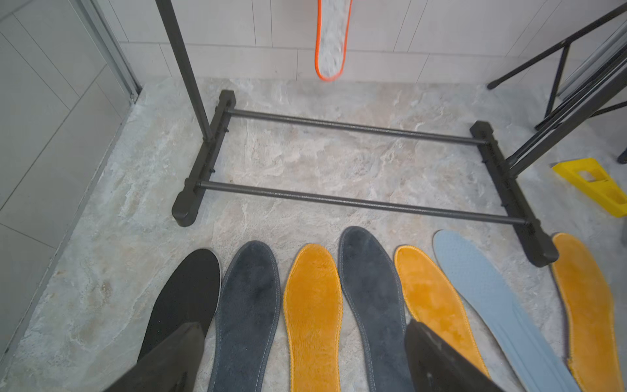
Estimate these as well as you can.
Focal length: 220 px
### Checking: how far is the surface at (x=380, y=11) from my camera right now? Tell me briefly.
Seen from the camera, the surface at (x=380, y=11) lies at a depth of 48.2 cm.

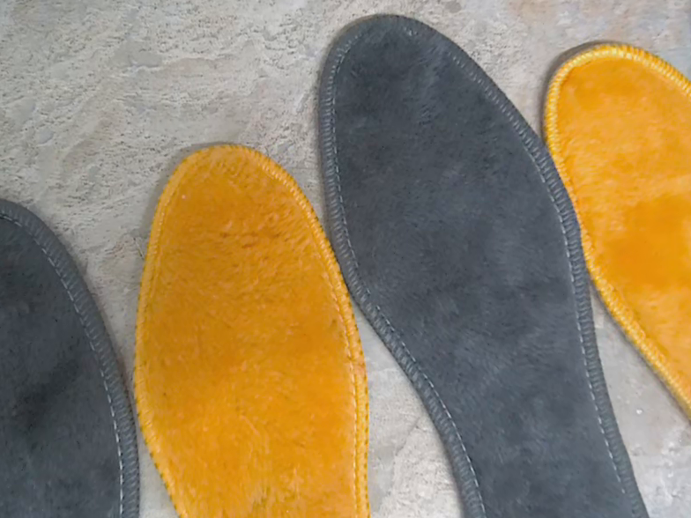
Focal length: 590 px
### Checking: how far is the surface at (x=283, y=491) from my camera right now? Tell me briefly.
Seen from the camera, the surface at (x=283, y=491) lies at a depth of 20.8 cm.

